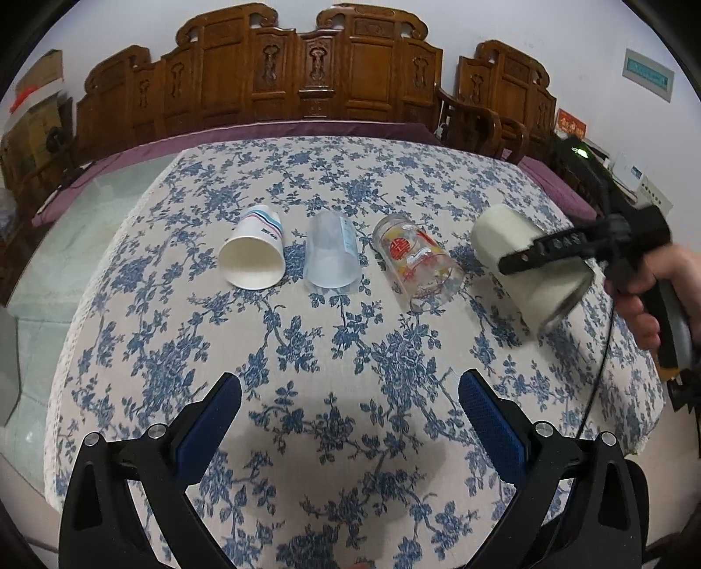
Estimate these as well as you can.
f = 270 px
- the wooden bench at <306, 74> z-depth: 35.7in
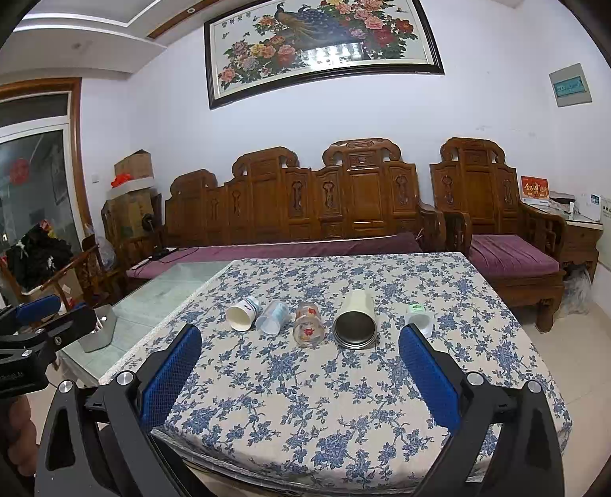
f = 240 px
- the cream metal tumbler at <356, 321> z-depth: 18.4in
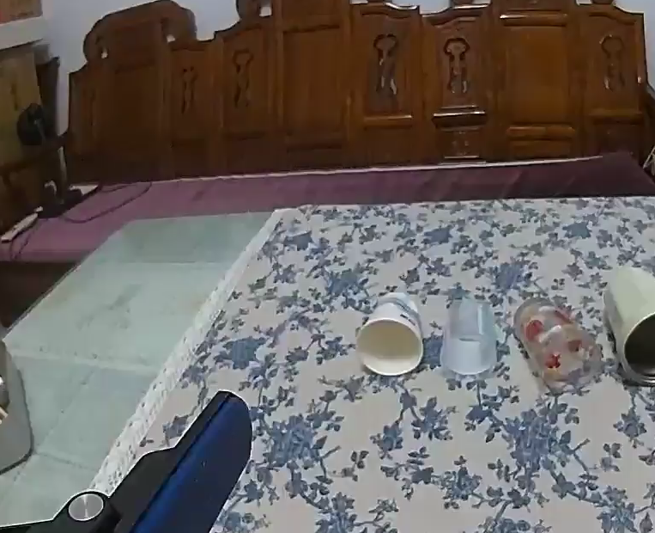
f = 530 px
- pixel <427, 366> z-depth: 22.3in
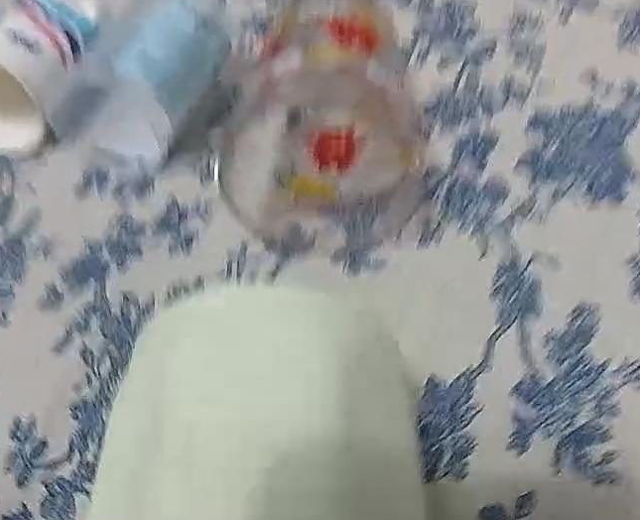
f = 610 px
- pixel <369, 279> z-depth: 8.3in
